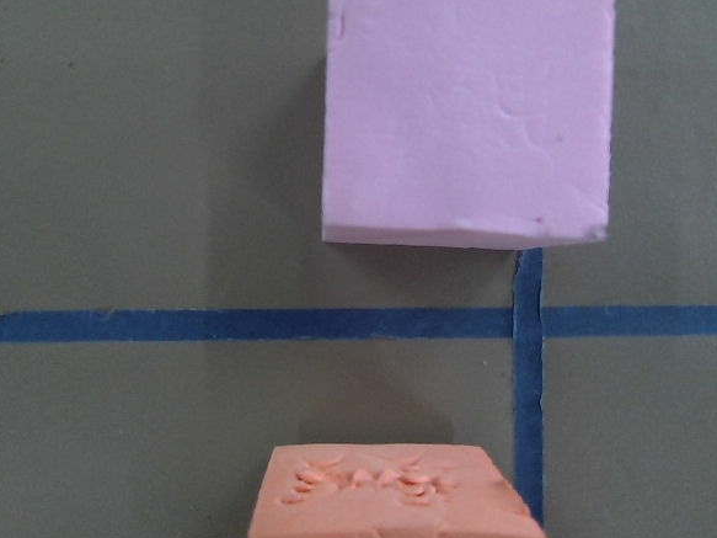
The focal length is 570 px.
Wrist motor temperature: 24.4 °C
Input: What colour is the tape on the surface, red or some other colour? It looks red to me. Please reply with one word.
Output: Blue
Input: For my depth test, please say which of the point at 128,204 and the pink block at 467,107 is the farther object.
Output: My answer is the point at 128,204.
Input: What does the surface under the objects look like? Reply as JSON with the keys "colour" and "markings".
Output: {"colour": "grey", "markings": "crossing strips of tape"}
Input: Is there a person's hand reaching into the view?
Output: No, there isn't.
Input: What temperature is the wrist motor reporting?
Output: The wrist motor is reporting 24.4 °C.
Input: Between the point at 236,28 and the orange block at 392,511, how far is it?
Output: roughly 14.5 cm
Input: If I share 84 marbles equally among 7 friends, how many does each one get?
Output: Each friend gets 12 marbles.
